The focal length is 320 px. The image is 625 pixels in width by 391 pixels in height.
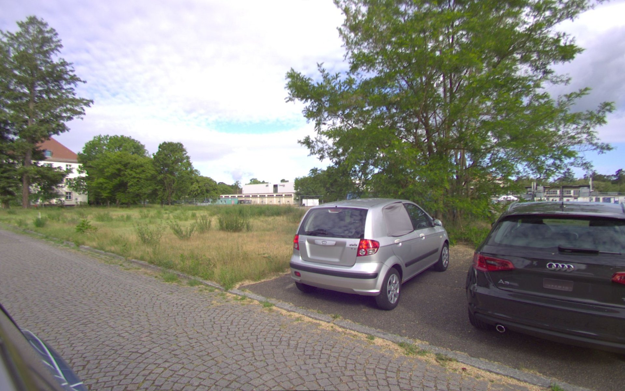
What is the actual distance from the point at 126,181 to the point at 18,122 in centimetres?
1816

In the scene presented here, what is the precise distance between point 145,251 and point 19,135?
188ft

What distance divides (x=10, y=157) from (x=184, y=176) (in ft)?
82.9

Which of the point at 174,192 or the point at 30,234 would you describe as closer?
the point at 30,234

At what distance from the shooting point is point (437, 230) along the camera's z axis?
5.79 metres

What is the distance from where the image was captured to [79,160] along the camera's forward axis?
2990 inches

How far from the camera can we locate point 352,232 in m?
4.91

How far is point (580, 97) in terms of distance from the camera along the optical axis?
736 cm

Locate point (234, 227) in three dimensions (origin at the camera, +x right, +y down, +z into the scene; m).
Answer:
(-3.23, 1.43, 14.38)

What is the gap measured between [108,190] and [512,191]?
66.8 m

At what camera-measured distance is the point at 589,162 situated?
12.4 meters

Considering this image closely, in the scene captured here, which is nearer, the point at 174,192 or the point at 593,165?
the point at 593,165

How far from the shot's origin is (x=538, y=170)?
385 inches

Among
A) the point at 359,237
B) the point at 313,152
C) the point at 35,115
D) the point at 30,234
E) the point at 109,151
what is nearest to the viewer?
the point at 359,237

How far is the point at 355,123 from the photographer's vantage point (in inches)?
381

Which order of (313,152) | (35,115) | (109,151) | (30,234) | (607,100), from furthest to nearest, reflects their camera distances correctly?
(109,151) > (35,115) > (30,234) > (313,152) > (607,100)

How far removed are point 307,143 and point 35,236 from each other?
1469 centimetres

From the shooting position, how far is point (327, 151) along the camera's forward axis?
473 inches

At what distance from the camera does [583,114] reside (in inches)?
359

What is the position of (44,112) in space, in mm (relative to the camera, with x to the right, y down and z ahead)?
(-40593, -12269, 50168)

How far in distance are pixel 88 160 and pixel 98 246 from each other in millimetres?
78818

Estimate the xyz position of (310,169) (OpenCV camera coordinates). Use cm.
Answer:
(8, -71, 953)

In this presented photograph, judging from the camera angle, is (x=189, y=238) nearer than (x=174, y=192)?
Yes
